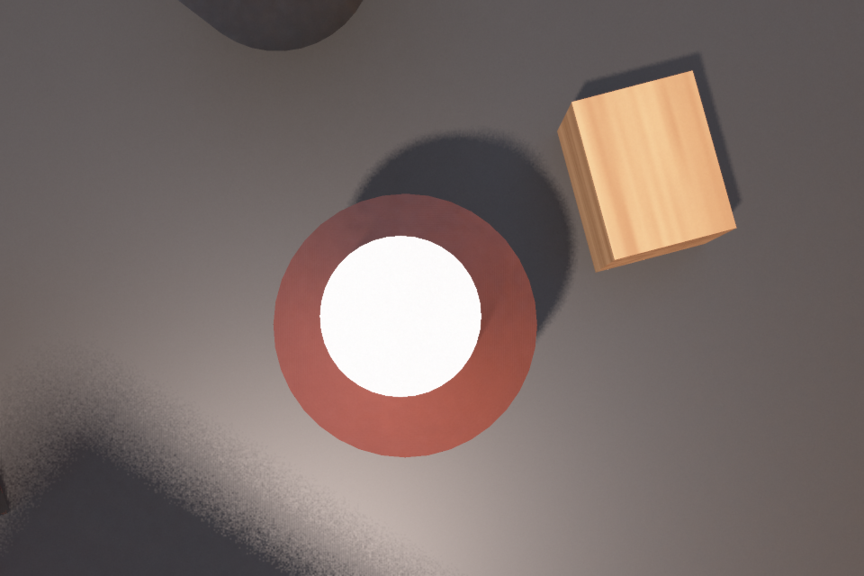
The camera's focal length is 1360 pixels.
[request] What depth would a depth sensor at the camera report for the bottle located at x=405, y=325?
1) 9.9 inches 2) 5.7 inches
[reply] 1
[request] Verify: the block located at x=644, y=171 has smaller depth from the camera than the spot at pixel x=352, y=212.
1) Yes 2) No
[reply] 2
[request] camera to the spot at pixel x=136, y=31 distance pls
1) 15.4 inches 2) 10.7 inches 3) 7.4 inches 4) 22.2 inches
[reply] 1
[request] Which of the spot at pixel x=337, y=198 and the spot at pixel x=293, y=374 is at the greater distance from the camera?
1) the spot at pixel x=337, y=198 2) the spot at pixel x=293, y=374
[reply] 1
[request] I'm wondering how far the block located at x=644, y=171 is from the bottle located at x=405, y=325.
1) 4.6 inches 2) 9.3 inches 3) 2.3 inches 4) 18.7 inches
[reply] 1
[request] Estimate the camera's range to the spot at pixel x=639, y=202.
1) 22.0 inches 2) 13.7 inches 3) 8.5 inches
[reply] 2
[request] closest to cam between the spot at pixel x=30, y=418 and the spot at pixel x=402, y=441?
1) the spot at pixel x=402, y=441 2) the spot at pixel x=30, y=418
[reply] 1
